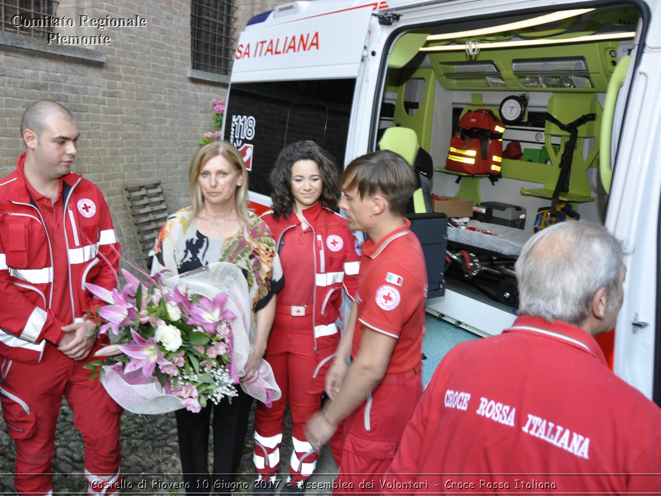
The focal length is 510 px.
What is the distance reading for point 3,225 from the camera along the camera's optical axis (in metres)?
2.17

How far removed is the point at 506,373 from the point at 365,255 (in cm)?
94

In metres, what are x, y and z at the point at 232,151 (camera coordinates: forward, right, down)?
(2.36, -0.46, -0.44)

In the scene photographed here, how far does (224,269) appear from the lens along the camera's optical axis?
2046 mm

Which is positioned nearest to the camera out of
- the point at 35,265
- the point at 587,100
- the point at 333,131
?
the point at 35,265

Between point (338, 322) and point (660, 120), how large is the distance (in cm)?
184

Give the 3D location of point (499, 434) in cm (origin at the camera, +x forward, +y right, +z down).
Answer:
(108, 36, 39)

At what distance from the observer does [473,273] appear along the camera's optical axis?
4641mm

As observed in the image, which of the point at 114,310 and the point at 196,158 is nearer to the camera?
the point at 114,310

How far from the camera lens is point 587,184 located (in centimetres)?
570

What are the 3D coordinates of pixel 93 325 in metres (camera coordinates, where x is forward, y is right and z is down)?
(2.41, -1.13, 0.37)

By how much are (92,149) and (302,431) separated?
4993mm

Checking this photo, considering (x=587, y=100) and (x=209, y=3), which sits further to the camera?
(x=209, y=3)

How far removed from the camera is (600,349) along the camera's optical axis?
1130mm

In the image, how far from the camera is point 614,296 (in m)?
1.18

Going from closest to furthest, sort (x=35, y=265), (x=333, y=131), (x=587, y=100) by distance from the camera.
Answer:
(x=35, y=265), (x=333, y=131), (x=587, y=100)

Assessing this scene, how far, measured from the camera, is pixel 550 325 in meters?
1.15

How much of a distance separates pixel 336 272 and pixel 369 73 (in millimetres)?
1386

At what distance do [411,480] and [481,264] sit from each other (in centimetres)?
365

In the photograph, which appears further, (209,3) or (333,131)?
(209,3)

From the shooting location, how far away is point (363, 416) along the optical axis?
6.23 ft

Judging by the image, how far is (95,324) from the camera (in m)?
2.33

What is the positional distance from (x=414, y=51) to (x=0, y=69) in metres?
4.25
